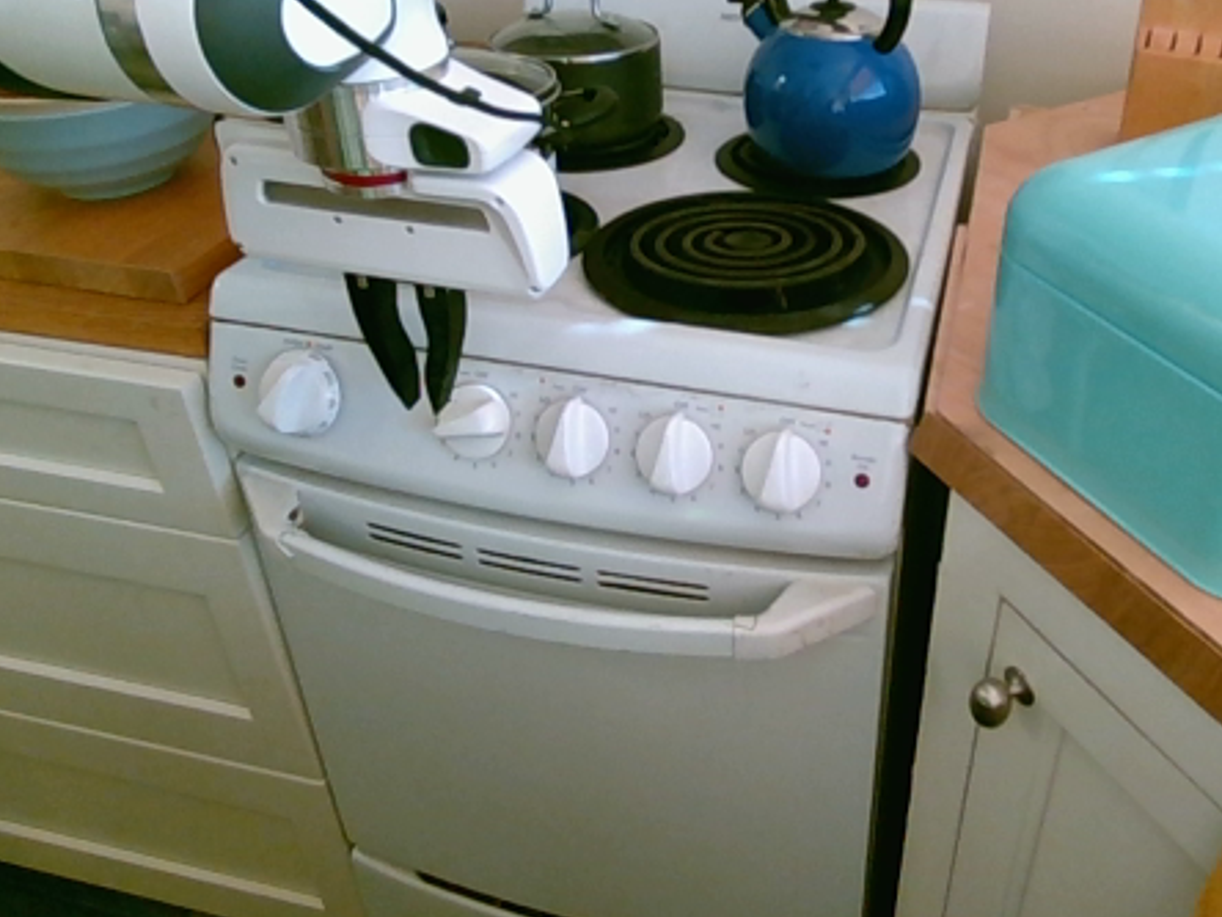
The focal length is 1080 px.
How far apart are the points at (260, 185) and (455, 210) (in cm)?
12.1
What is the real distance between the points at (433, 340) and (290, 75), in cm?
22.2
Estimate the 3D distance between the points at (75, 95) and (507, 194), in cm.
19.1
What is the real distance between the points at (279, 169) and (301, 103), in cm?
14.6
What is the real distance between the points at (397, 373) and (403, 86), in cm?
19.6
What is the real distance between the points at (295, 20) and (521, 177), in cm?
14.8
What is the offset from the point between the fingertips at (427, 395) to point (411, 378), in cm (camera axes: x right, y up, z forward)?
-1.1, 1.0, 0.1
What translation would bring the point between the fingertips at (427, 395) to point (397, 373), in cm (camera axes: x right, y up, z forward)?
-1.4, 1.5, -1.5
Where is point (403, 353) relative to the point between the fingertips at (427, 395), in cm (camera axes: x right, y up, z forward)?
-1.1, 2.6, -1.2
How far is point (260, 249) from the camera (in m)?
0.62
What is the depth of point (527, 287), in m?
0.59
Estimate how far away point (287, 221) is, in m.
0.61
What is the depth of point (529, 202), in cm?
56.0
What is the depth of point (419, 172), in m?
0.55
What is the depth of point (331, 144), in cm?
54.1
